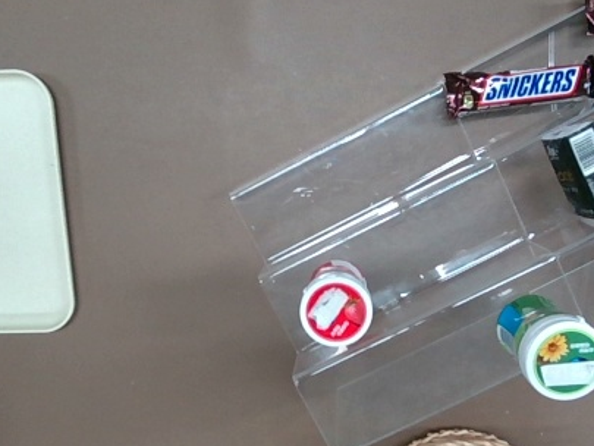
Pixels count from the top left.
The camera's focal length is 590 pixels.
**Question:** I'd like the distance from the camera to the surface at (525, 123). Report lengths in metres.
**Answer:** I'd say 0.529 m.

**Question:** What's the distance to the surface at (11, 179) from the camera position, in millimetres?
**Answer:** Around 592 mm.

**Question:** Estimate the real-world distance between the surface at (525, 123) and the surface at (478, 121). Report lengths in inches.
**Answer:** roughly 1.7 in

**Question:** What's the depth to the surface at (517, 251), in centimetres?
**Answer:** 54.5 cm.

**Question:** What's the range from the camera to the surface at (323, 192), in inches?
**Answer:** I'd say 21.9 in.

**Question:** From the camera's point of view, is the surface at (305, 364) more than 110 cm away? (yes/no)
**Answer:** No.

